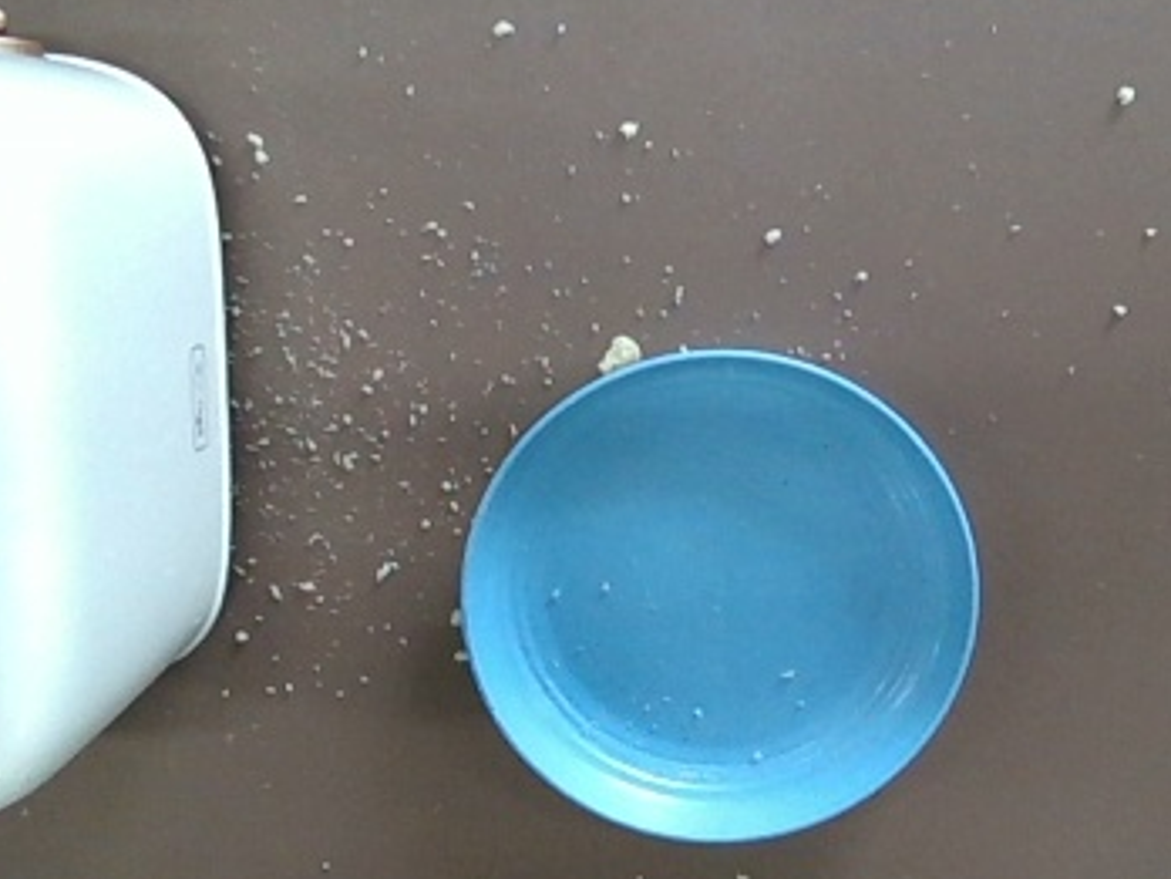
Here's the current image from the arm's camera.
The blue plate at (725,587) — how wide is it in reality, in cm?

19.7 centimetres

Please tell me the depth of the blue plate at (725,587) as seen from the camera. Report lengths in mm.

517 millimetres

